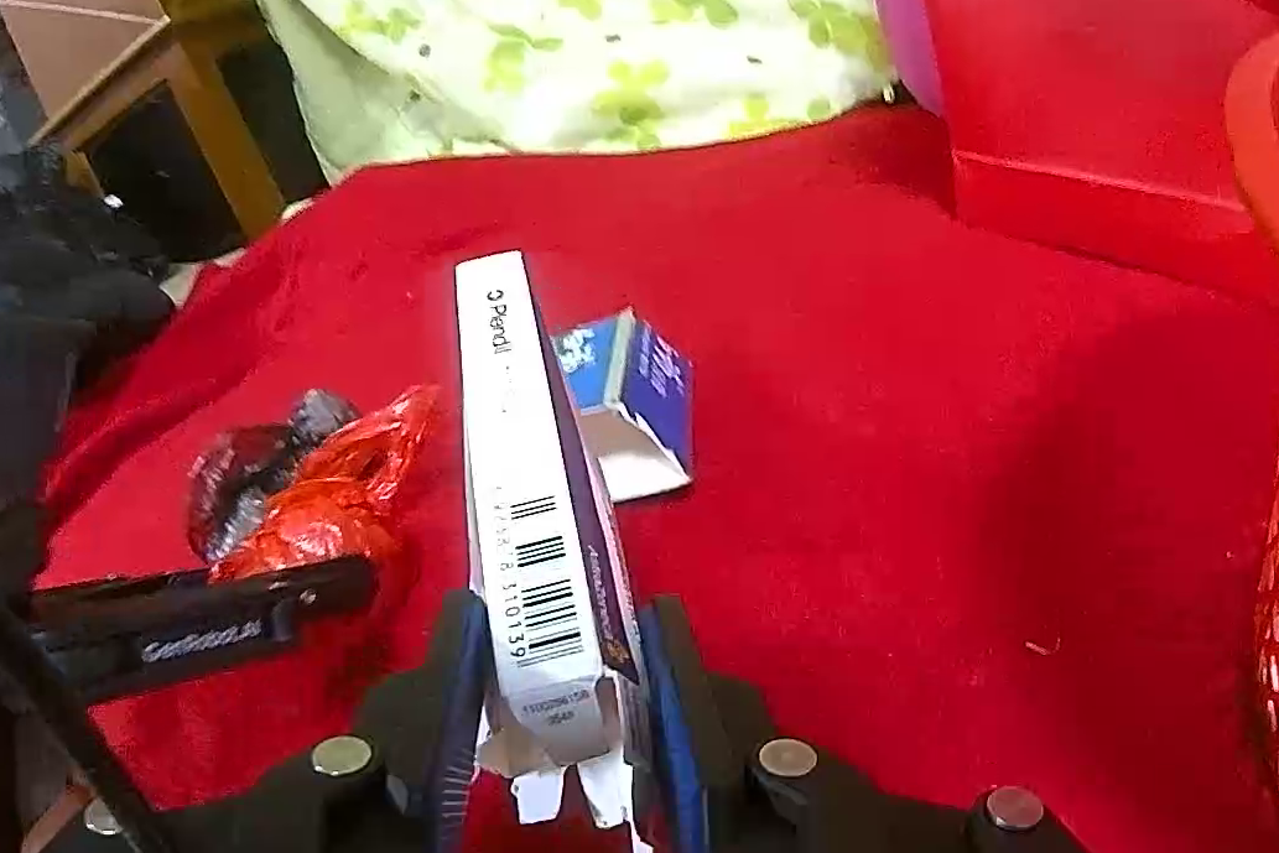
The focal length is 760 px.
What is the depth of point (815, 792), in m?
0.07
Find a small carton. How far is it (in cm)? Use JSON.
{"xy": [627, 378], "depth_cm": 27.4}
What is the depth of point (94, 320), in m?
0.74
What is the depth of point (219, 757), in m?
0.24
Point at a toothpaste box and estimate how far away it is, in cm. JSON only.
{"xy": [565, 702], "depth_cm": 10.0}
